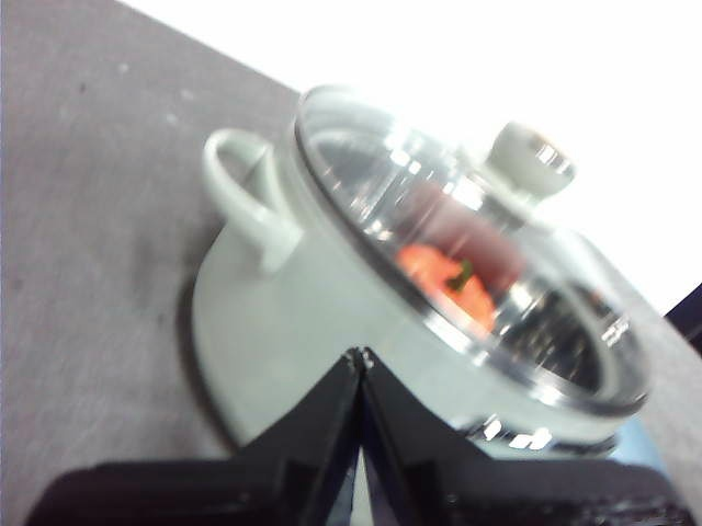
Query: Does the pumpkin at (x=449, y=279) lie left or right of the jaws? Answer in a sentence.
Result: Compared with the jaws, the pumpkin at (x=449, y=279) is off to the right.
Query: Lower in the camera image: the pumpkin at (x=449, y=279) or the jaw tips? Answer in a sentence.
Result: The jaw tips are lower in the camera image.
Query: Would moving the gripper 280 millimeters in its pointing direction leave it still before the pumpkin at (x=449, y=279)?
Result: No
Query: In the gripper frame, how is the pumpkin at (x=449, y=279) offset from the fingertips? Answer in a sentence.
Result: The hand-frame displacement from the fingertips to the pumpkin at (x=449, y=279) is 58 millimeters to the right, 50 millimeters down and 180 millimeters forward.
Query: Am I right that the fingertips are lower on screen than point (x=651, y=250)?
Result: Yes.
